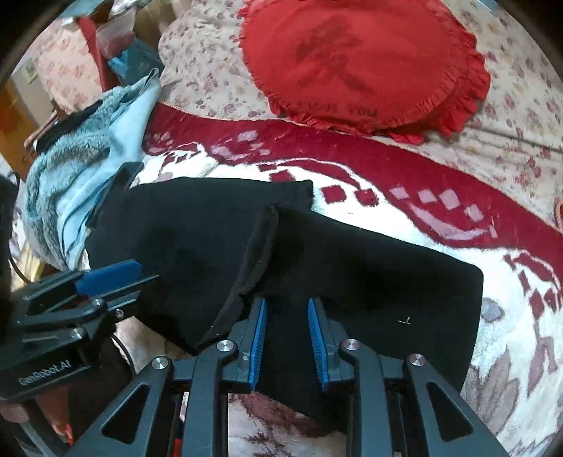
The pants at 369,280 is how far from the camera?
4.5 in.
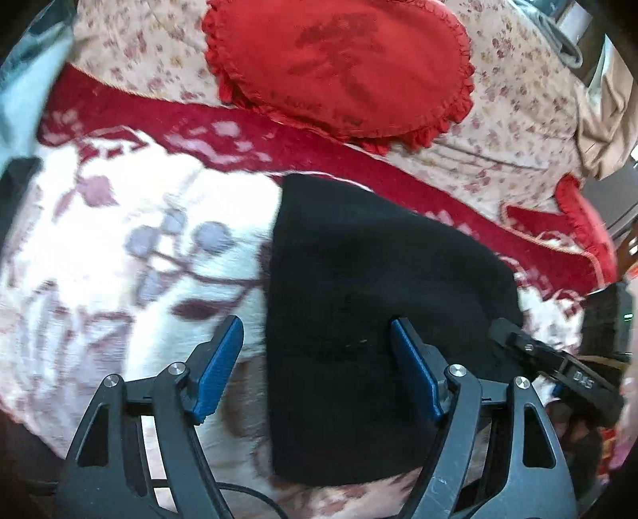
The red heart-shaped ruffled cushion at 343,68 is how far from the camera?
9.4 in.
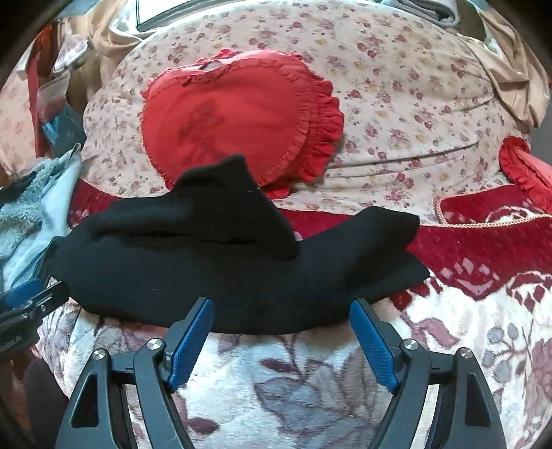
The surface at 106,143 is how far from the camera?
20.6 in.
